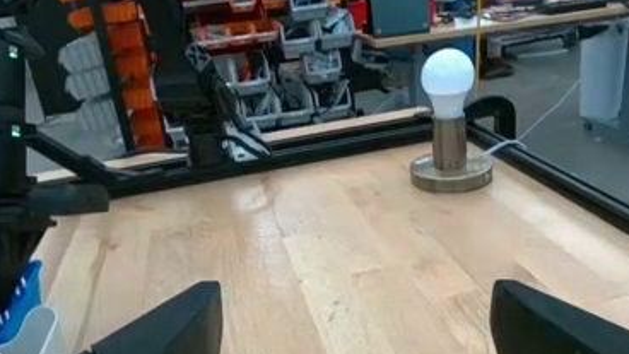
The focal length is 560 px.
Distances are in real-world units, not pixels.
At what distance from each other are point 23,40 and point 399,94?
3.45m

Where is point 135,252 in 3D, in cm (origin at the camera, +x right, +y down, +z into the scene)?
(-19.6, 8.3, 59.5)

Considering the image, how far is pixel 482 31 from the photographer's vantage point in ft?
7.81

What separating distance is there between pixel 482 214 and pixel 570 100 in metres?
3.68

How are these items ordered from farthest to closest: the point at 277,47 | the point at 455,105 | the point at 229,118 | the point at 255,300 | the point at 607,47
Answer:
the point at 607,47 > the point at 277,47 > the point at 229,118 > the point at 455,105 > the point at 255,300

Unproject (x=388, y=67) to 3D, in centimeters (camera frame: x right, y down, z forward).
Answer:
(48.9, -71.8, 370.7)

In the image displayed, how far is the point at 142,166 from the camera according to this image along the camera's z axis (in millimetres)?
806

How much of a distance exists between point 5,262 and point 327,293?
0.842 feet

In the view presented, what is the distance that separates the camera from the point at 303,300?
18.58 inches

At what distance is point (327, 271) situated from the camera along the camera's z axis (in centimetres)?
51.3

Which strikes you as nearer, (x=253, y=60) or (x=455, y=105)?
(x=455, y=105)

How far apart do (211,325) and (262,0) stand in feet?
7.65

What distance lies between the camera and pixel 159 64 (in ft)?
2.31

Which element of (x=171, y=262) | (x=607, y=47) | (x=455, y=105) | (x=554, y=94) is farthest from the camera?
(x=554, y=94)

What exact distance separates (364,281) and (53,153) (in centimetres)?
46.1

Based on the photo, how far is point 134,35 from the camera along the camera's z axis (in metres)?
2.51

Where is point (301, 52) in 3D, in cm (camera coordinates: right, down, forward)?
(-5.6, -52.1, 234.9)

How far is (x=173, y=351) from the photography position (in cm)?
7.5

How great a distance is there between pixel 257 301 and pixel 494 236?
0.24 meters

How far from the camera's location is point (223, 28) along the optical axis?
235.5 cm

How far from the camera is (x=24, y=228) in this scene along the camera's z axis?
394mm

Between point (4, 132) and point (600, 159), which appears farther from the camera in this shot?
point (600, 159)

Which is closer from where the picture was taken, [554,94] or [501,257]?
[501,257]
